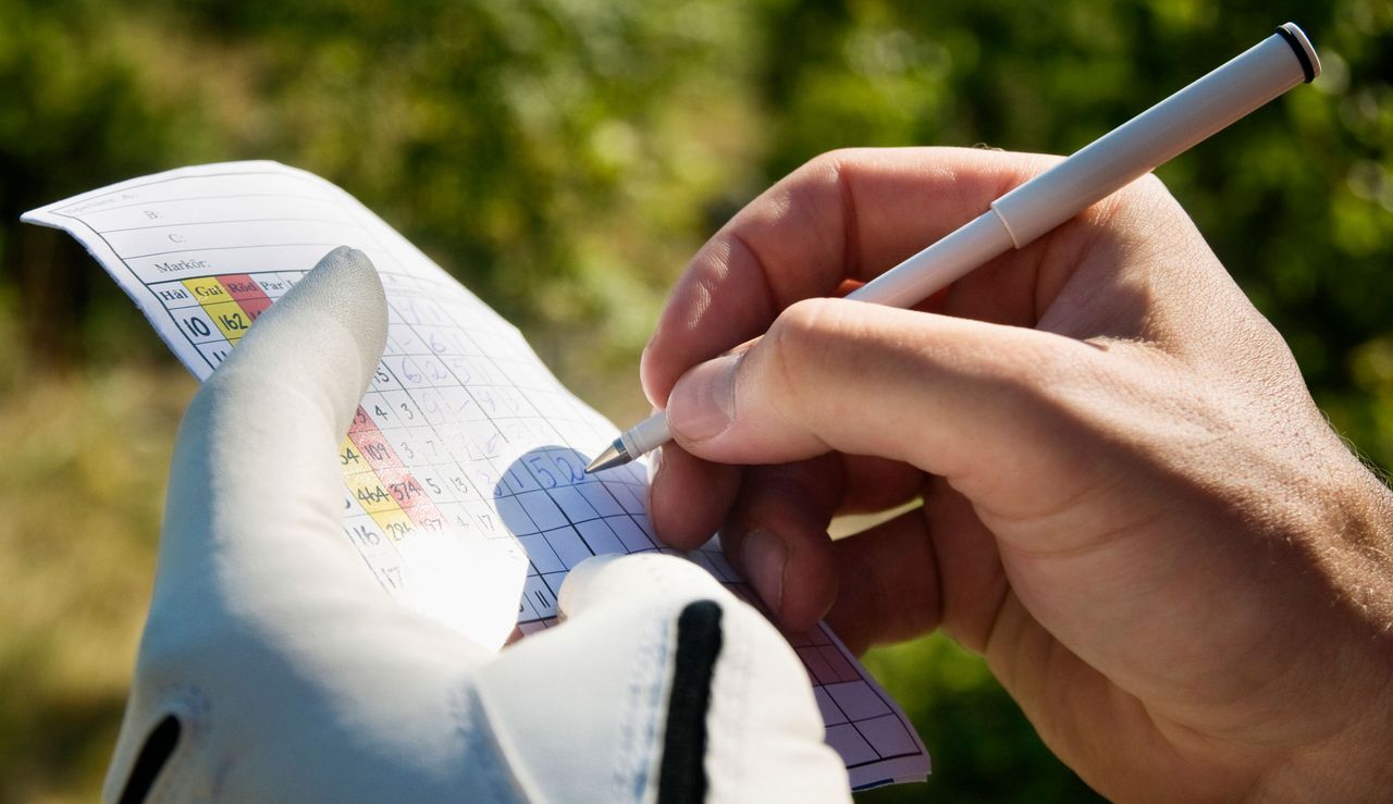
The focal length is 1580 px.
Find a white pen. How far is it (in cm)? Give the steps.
Location: (1064, 189)
Edges: (586, 468), (1309, 45)
Size in pixels = sqrt((1309 - 586)**2 + (468 - 45)**2) = 838 px
True size ~ 15.4 cm
Distance = focal length * true size / size in pixels = 1580 * 15.4 / 838 = 29.0 cm
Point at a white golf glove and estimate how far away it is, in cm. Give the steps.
Location: (394, 671)
Edges: (165, 532), (846, 794)
Size in pixels = sqrt((846 - 165)**2 + (794 - 532)**2) = 730 px
True size ~ 10.1 cm
Distance = focal length * true size / size in pixels = 1580 * 10.1 / 730 = 21.9 cm
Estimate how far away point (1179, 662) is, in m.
0.274
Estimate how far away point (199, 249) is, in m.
0.288
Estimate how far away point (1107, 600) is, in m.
0.277
